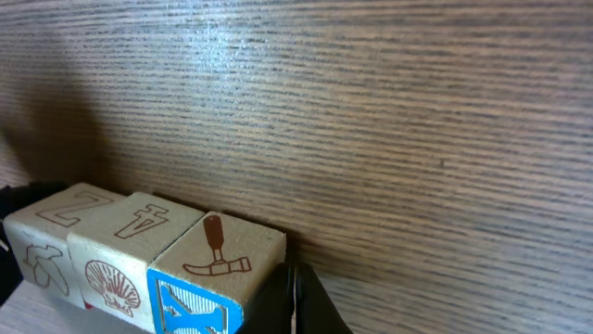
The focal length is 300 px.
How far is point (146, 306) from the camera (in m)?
0.09
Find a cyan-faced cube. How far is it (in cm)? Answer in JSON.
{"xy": [207, 274], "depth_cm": 8.2}
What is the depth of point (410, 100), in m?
0.08
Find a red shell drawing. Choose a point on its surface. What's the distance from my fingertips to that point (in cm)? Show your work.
Where the fingertips would meet: pixel (293, 276), depth ≈ 9.5 cm
Red shell drawing: pixel (109, 282), depth ≈ 9.2 cm
Ahead = object depth - fingertip depth = 9.2 - 9.5 = -0.3 cm
Right of the fingertips ≈ -5.7 cm
Down from the fingertips ≈ 0.1 cm
Straight-line distance = sqrt(ahead^2 + right^2 + down^2) = sqrt((-0.3)^2 + (-5.7)^2 + 0.1^2) = 5.7 cm
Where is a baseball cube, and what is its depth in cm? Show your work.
Position in the image: (38, 226)
Edges: (37, 285), (70, 188)
Apparent size = sqrt((70 - 37)^2 + (285 - 188)^2) = 102 px
Physical size ≈ 3.6 cm
Depth = focal length * physical size / apparent size = 300 * 3.6 / 102 = 10.6 cm
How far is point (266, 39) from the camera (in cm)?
8.4
